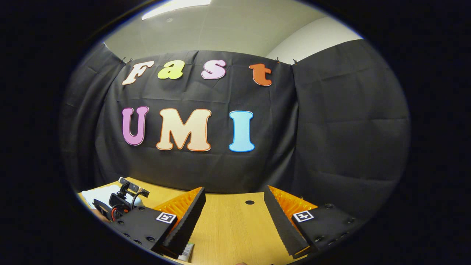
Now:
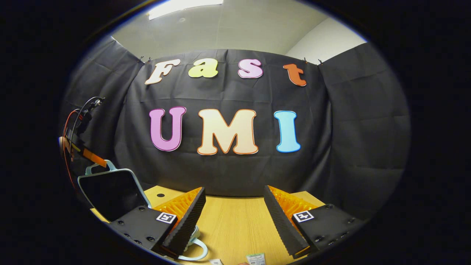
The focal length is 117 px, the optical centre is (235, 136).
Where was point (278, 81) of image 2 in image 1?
[239, 82]
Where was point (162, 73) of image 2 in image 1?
[137, 74]
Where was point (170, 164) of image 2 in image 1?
[137, 157]
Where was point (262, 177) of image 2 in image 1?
[213, 174]
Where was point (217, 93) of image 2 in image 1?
[179, 94]
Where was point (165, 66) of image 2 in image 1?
[140, 67]
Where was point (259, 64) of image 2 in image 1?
[223, 65]
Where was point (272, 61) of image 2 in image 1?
[239, 61]
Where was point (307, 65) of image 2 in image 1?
[278, 65]
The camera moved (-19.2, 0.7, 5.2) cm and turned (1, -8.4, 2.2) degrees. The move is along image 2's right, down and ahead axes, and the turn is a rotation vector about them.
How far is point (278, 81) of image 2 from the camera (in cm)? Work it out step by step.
Match in image 1: (239, 82)
Lens distortion: too large to triangulate
Estimated depth ≈ 76.8 cm
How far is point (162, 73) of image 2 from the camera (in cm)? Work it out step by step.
Match in image 1: (137, 74)
Lens distortion: too large to triangulate
Estimated depth ≈ 71.3 cm
